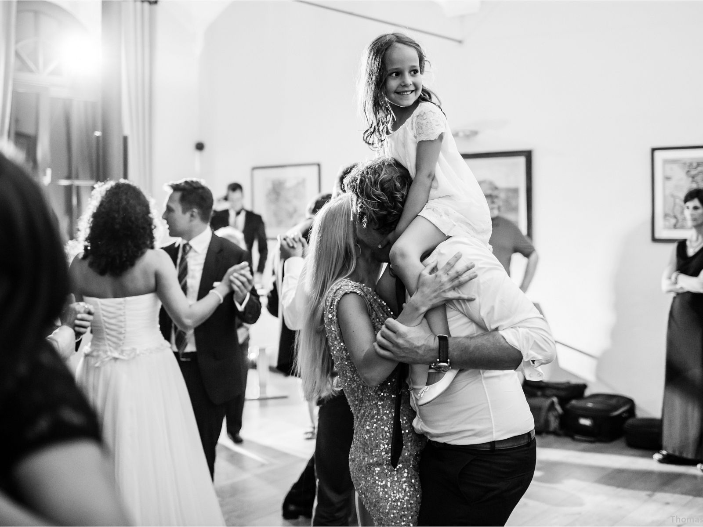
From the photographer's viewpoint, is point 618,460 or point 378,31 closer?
point 618,460

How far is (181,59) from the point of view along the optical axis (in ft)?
25.7

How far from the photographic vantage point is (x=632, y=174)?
5.83m

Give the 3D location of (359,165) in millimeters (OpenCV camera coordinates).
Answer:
(23, -293, 2096)

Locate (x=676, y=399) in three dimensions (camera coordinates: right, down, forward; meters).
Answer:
(2.31, 0.97, 5.02)

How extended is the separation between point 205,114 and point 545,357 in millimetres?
7356

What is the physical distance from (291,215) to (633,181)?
380cm

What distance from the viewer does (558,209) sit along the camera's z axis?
20.3 ft

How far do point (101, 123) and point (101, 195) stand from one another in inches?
154

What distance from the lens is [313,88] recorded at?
7.74 m

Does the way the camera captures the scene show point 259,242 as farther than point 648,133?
Yes

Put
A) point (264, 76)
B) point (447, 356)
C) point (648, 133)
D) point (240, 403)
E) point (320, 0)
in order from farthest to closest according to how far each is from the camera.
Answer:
1. point (264, 76)
2. point (320, 0)
3. point (648, 133)
4. point (240, 403)
5. point (447, 356)

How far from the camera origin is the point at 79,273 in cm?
300

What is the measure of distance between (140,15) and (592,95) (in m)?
4.06

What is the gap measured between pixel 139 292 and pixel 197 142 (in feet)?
18.4

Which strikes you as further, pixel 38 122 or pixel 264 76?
pixel 264 76

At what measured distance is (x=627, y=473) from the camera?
471cm

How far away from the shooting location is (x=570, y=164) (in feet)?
20.0

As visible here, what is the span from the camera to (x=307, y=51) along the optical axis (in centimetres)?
773

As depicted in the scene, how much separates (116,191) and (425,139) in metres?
1.30

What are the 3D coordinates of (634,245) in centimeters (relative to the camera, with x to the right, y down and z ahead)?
(235, -15, 586)

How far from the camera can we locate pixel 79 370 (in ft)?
10.1

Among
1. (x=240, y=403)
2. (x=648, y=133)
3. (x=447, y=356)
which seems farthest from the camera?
(x=648, y=133)
